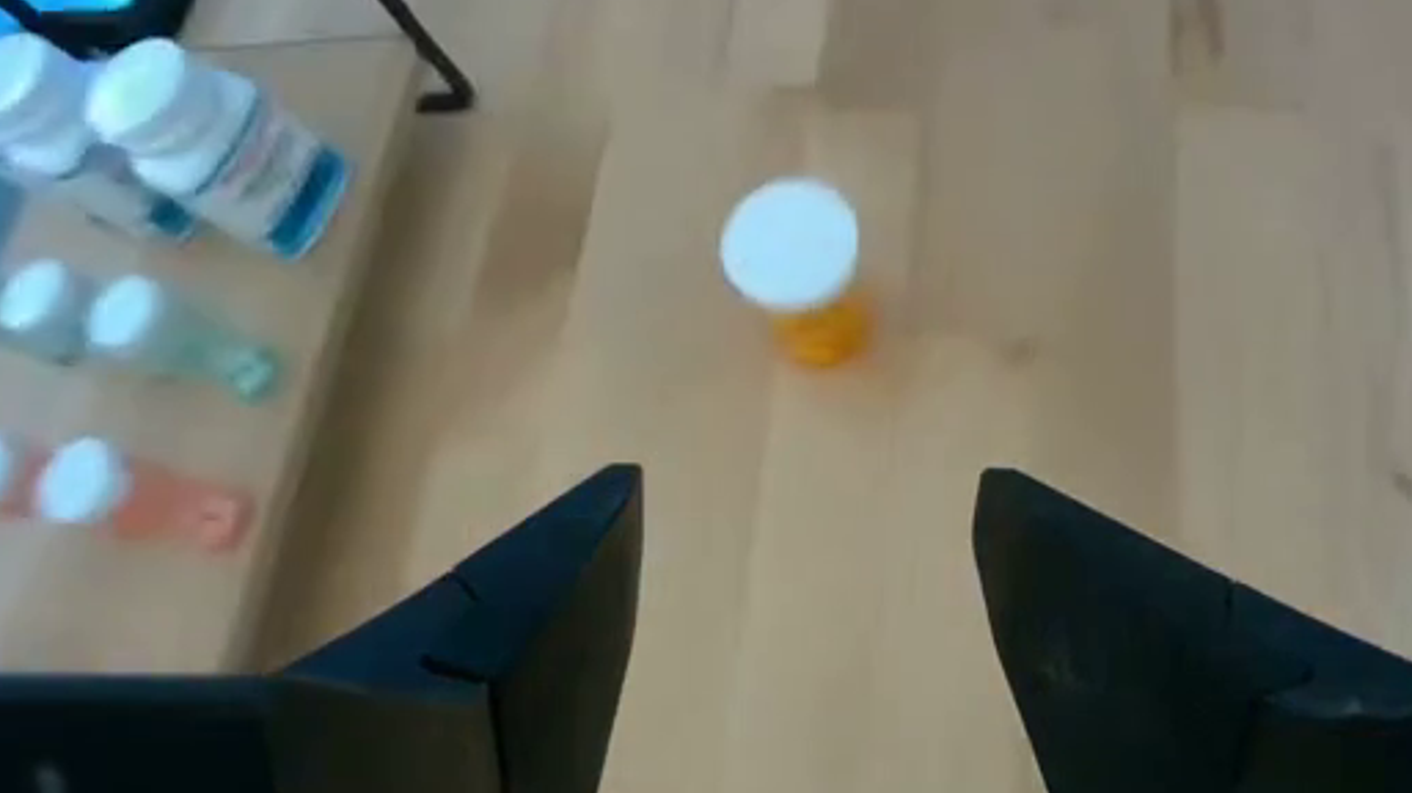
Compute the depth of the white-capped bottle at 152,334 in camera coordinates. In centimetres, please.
Roughly 30.4 centimetres.
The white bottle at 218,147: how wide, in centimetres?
Roughly 5.0 centimetres.
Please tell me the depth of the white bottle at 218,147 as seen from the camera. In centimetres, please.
Roughly 32.5 centimetres.
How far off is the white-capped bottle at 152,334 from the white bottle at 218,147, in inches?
Roughly 2.9 inches.
